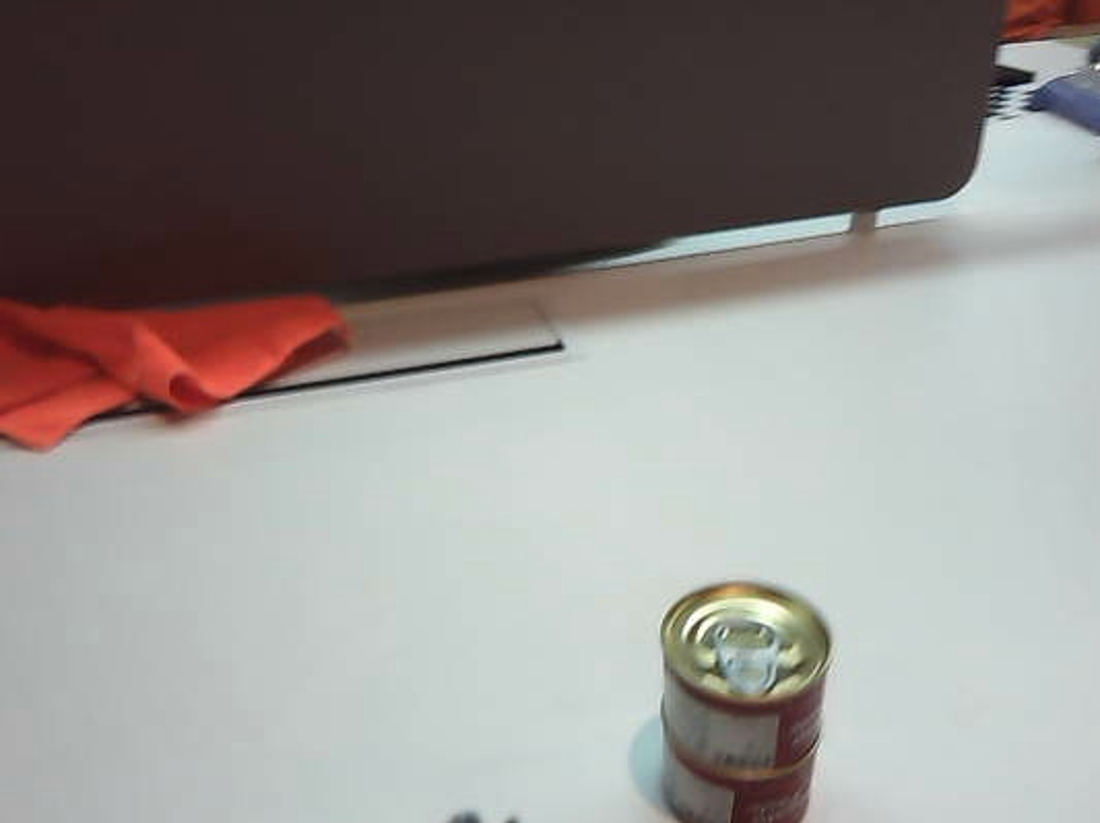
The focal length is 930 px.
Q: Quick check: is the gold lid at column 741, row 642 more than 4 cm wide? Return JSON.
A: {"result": true}
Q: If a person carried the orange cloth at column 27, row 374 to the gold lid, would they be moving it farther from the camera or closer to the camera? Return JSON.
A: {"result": "closer"}
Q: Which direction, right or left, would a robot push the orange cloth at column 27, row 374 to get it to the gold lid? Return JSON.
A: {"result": "right"}
